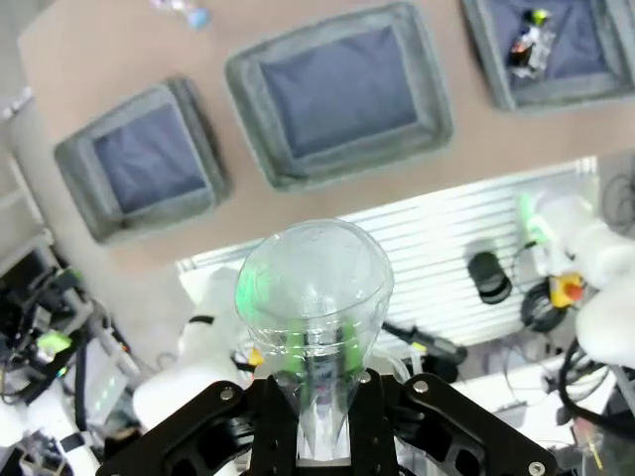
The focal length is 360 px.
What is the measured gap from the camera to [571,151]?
0.515 m

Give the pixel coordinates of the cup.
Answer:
[312,288]

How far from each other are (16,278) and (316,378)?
2.211m

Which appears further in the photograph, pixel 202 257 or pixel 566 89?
pixel 202 257

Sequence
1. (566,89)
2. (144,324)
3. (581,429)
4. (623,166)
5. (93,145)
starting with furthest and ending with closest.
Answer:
(144,324)
(581,429)
(623,166)
(93,145)
(566,89)

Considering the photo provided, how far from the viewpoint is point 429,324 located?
2.962ft

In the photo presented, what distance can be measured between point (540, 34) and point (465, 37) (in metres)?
0.121

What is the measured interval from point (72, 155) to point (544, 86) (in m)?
0.841

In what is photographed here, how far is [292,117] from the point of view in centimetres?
54.4

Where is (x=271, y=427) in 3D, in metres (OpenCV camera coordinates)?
(-0.011, 0.047, 0.087)

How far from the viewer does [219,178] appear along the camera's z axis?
0.564m

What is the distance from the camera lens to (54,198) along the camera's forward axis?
5.617 ft

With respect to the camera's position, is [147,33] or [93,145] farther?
[93,145]

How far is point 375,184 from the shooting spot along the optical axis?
59.2 cm

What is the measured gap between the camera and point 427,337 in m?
0.909

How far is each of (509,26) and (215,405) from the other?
1.992 ft

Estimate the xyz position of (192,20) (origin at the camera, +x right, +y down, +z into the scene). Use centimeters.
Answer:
(-18.2, -34.1, 44.8)

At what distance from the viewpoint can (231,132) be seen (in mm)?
568
